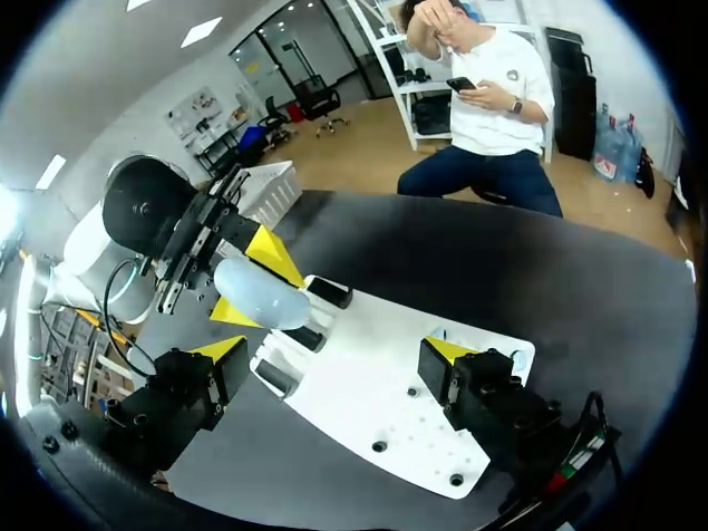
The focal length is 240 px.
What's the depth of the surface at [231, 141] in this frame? Approx. 351.0 centimeters
